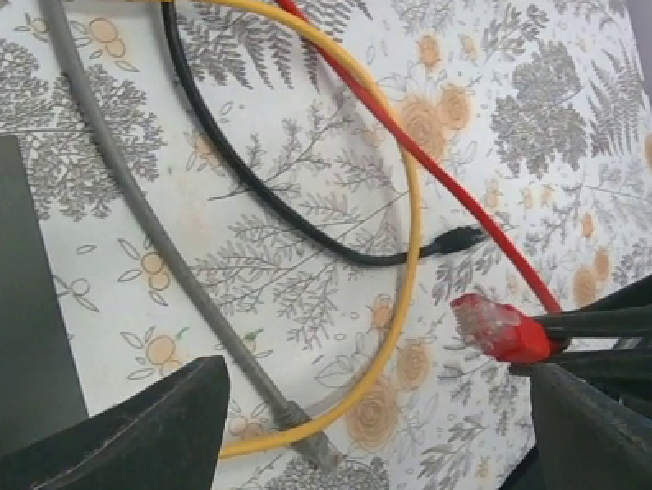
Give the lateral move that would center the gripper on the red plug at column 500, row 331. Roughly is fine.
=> 3 cm to the right.
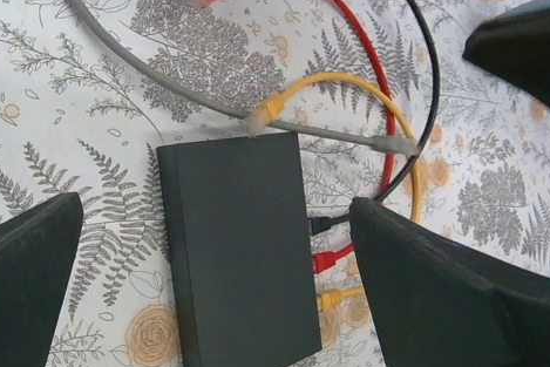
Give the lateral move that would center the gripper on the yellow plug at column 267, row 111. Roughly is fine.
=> 3 cm to the right.
